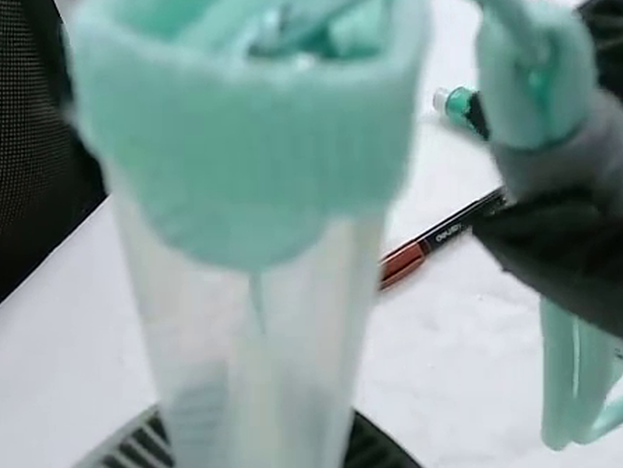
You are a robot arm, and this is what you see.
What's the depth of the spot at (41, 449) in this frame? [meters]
0.365m

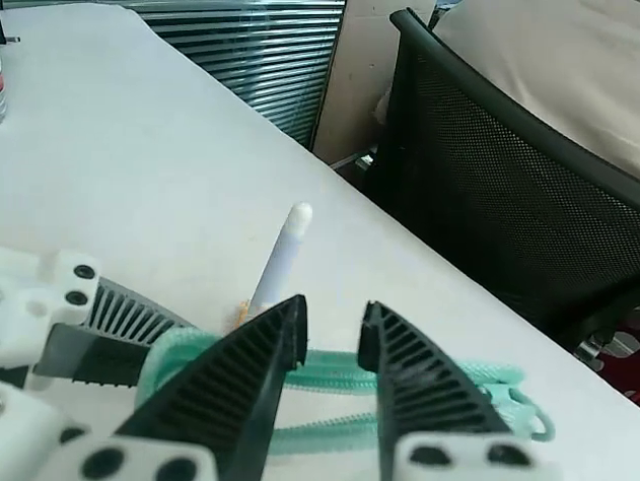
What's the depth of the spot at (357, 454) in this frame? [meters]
0.301m

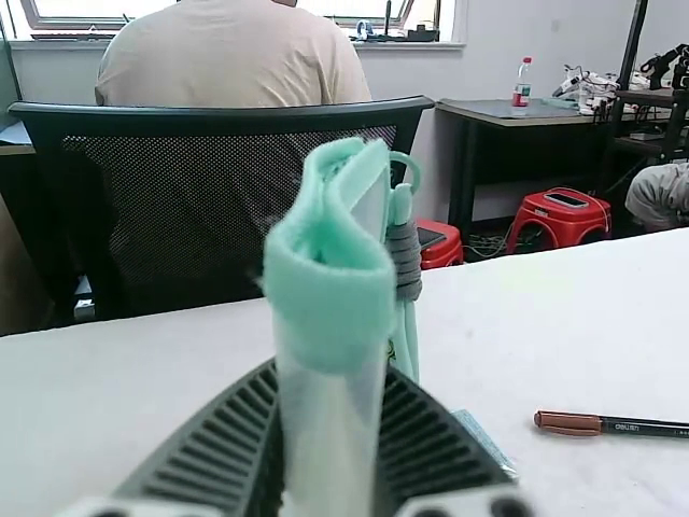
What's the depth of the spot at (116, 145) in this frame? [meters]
0.525m

